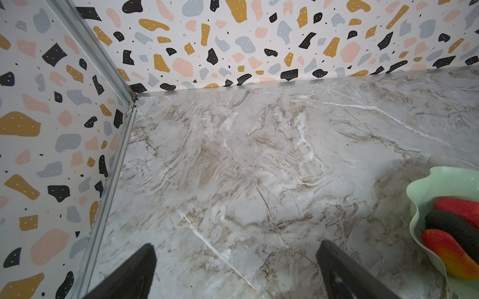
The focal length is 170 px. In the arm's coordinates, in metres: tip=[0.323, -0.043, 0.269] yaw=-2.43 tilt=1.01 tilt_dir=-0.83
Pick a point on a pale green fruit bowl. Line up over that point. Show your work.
Pale green fruit bowl: pixel (419, 190)
Spot straight below the gripper: (241, 261)
Error right in the picture ≈ 0.343 m
Error up in the picture ≈ 0.103 m
Picture right, in the arm's axes = (cos(yaw), sin(yaw)) = (cos(-2.43), sin(-2.43)) = (-0.757, -0.653)
Picture up, in the arm's axes = (-sin(yaw), cos(yaw)) = (0.653, -0.757)
Move = error right × picture right + error up × picture up = 0.343 × (-0.757, -0.653) + 0.103 × (0.653, -0.757) = (-0.192, -0.302) m
New position = tip + move = (0.323, -0.043) + (-0.192, -0.302) = (0.131, -0.345) m
Length of the move = √((-0.192)² + (-0.302)²) = 0.358 m
Lined up already (within 0.02 m)? 0.358 ≥ 0.02, so no
